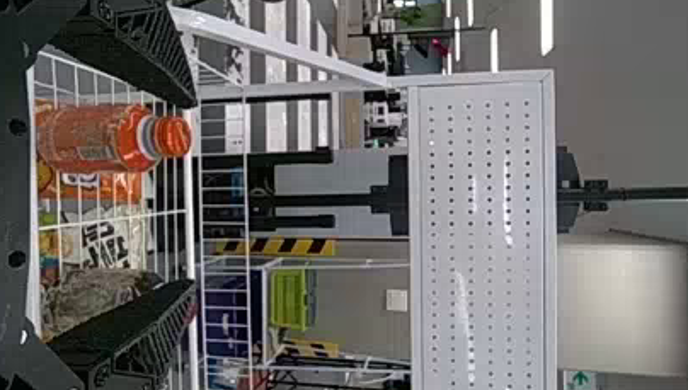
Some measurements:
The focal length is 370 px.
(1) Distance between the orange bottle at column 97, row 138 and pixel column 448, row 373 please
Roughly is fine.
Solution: 51 centimeters
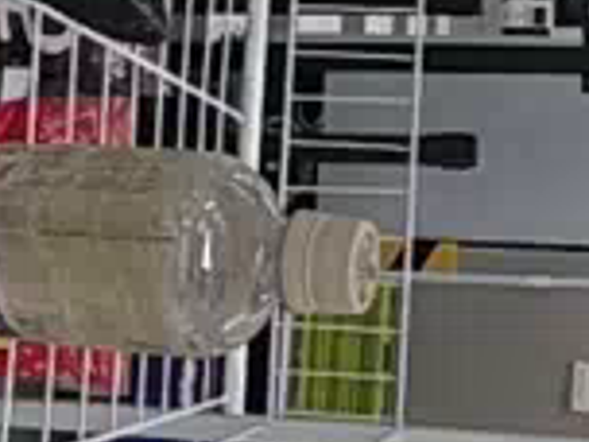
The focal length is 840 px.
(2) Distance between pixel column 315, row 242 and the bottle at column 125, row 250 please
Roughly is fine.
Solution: 5 centimeters
